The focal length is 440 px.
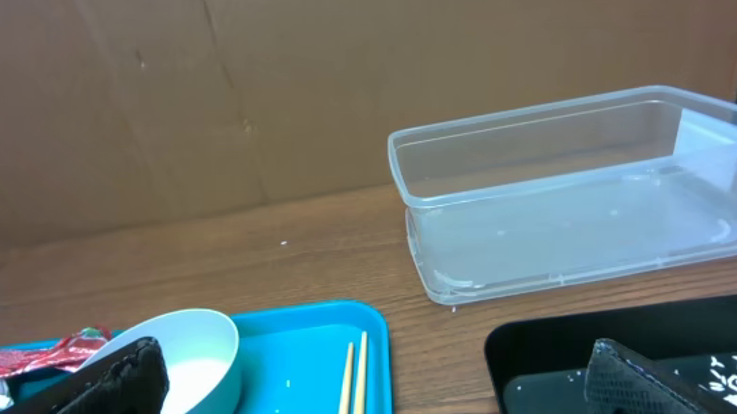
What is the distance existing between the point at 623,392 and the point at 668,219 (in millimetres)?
344

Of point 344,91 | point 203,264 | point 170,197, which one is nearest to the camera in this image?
point 203,264

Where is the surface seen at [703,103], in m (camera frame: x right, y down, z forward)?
(0.321, -0.099, 0.413)

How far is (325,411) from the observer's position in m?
0.301

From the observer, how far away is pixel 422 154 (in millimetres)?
484

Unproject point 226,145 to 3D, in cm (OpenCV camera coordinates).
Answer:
(-19.6, -8.4, 60.8)

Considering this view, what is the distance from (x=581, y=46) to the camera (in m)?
0.558

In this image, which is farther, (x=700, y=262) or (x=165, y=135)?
(x=165, y=135)

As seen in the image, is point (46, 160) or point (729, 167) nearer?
point (729, 167)

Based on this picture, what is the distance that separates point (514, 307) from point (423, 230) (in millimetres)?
101

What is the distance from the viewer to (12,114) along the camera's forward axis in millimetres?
581

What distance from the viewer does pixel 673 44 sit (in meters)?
0.560

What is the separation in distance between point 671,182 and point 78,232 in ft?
2.468

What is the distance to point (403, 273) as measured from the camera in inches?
17.15

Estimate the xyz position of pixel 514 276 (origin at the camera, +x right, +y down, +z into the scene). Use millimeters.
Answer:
(126, 60, 380)

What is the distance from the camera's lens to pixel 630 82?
0.582 meters

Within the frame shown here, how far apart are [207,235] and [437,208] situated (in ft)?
1.232

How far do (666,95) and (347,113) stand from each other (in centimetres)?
37.0

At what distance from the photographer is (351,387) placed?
31.2cm

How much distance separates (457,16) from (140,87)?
1.356 ft

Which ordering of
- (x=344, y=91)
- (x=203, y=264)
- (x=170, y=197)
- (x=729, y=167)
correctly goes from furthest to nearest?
(x=170, y=197) > (x=344, y=91) > (x=203, y=264) > (x=729, y=167)

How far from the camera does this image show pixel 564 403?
0.274m

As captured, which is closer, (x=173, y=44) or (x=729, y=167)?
(x=729, y=167)
